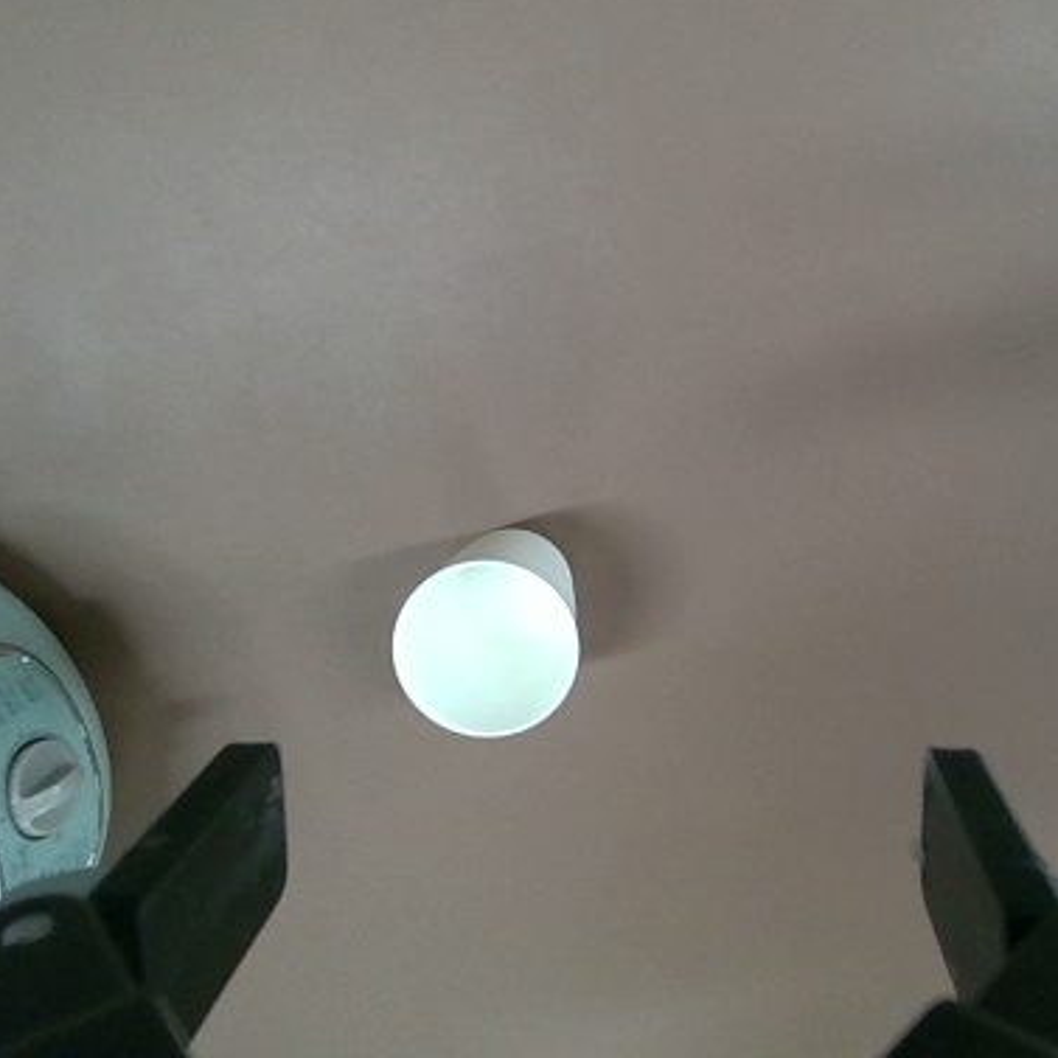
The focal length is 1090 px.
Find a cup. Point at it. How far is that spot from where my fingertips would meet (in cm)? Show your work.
Where the fingertips would meet: at (603, 807), depth ≈ 16.4 cm
Cup: at (486, 646), depth ≈ 44.9 cm
Forward = object depth − fingertip depth = 44.9 − 16.4 = 28.5 cm
Right of the fingertips ≈ -6.6 cm
Down from the fingertips ≈ 4.1 cm
Total distance = √(forward² + right² + down²) = √(28.5² + (-6.6)² + 4.1²) = 29.5 cm
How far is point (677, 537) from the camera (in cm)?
52.5
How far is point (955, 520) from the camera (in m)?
0.523
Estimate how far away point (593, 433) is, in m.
0.517
